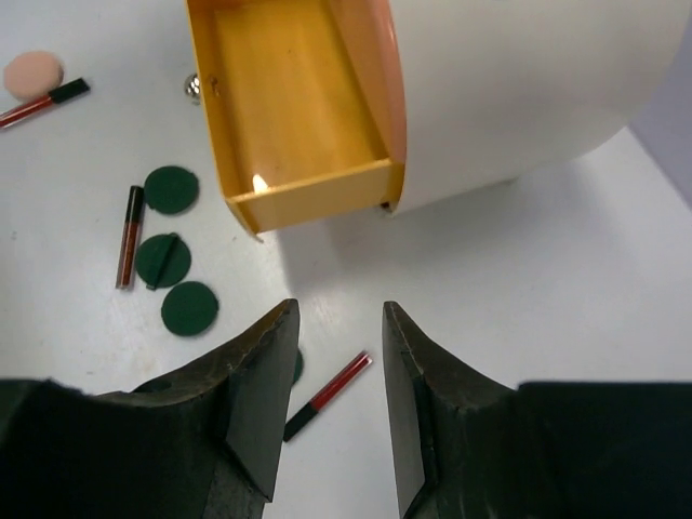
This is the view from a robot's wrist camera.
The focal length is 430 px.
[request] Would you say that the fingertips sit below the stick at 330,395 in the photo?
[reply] No
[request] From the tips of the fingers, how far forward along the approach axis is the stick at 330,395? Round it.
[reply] 6 cm
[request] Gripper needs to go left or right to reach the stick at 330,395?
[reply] Left
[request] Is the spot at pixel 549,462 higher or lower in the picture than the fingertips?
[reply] Lower
